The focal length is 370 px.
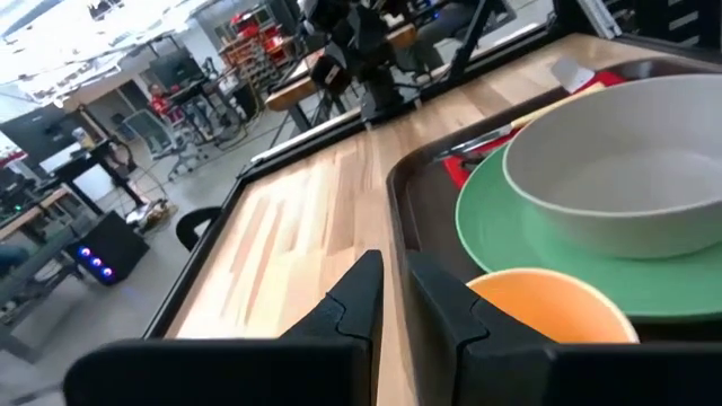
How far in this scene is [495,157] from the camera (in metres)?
0.391

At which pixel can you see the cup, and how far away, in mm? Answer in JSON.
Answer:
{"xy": [554, 307], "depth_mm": 186}

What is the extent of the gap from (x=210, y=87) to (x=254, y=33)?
969 mm

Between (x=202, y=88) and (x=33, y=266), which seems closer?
(x=33, y=266)

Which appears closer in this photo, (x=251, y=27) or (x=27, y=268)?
(x=27, y=268)

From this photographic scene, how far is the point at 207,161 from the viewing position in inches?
192.78

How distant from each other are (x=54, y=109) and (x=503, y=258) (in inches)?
184.98

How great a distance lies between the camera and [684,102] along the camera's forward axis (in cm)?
28.4

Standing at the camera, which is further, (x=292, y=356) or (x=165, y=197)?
(x=165, y=197)

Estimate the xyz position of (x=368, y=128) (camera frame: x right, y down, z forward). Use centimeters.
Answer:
(1.0, -16.3, 76.2)

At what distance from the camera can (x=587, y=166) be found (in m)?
0.336

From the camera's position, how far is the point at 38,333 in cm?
304.6

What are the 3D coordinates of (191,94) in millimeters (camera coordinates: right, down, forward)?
(-2315, -1507, 4884)

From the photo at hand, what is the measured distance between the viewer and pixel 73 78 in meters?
4.116

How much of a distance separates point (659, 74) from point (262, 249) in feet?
1.835

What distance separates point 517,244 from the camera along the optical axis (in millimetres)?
320

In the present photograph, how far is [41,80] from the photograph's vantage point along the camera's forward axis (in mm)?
3932

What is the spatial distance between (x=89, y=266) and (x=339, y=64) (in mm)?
3495
